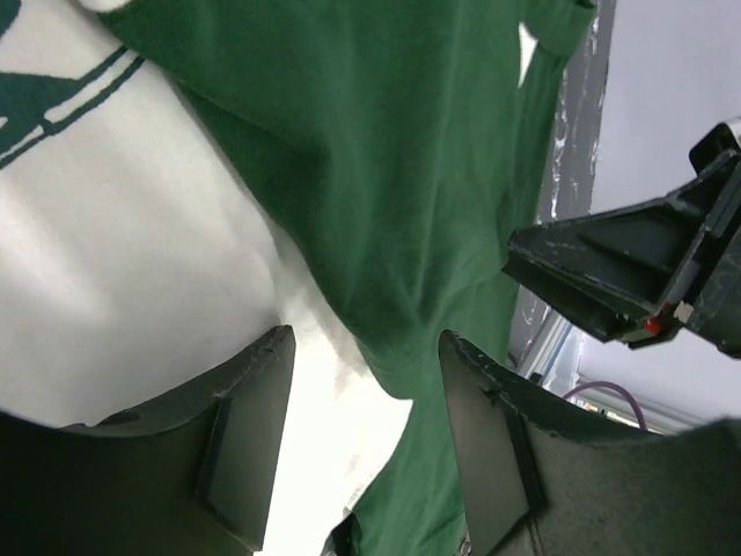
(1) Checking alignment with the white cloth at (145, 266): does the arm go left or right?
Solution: left
